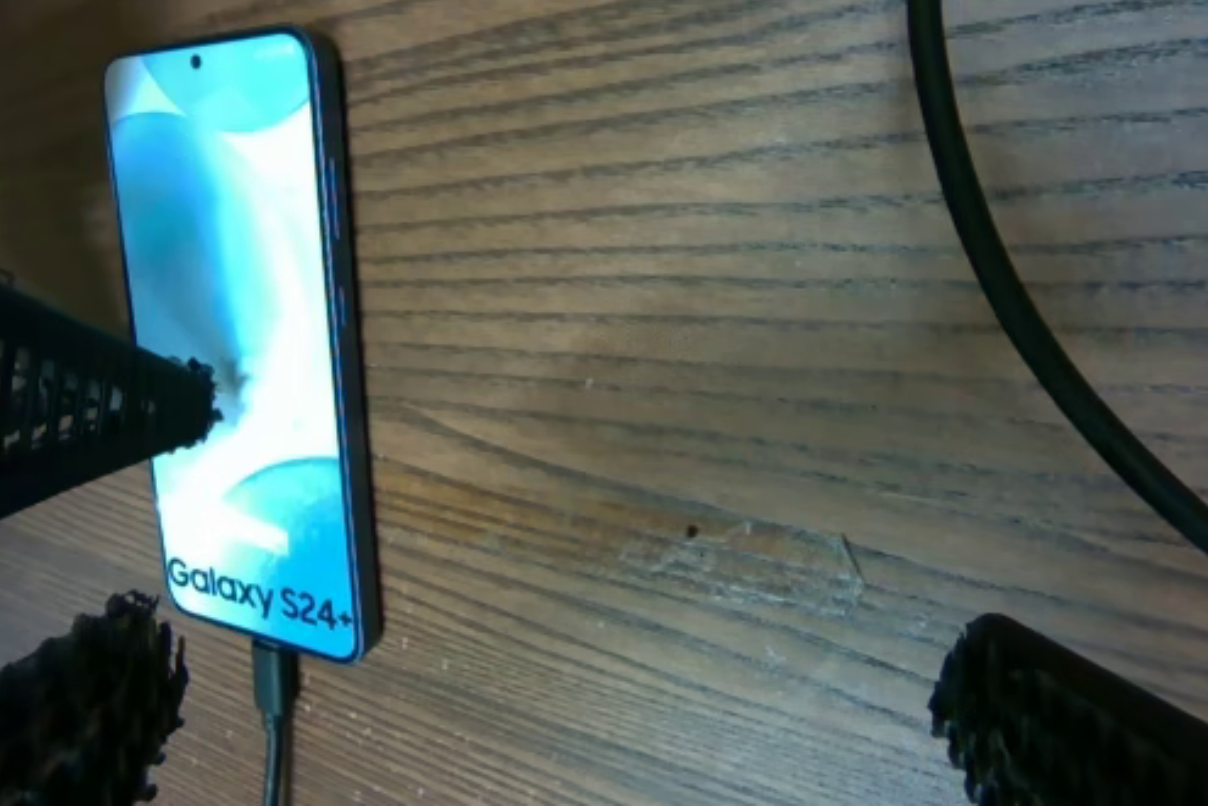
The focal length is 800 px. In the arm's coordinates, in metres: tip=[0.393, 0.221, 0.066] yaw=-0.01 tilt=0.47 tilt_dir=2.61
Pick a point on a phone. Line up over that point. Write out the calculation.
Phone: pixel (225, 101)
Spot straight below the gripper: (724, 468)
Gap right in the picture ≈ -0.120 m
Gap up in the picture ≈ 0.076 m
Picture right, in the arm's axes = (cos(yaw), sin(yaw)) = (cos(-0.01), sin(-0.01)) = (1.000, -0.010)
Picture up, in the arm's axes = (-sin(yaw), cos(yaw)) = (0.010, 1.000)
Move = gap right × picture right + gap up × picture up = -0.120 × (1.000, -0.010) + 0.076 × (0.010, 1.000) = (-0.119, 0.077) m
New position = tip + move = (0.393, 0.221) + (-0.119, 0.077) = (0.274, 0.298) m
Distance to move = √((-0.119)² + 0.077²) = 0.142 m
Lined up already (within 0.02 m)? 0.142 ≥ 0.02, so no
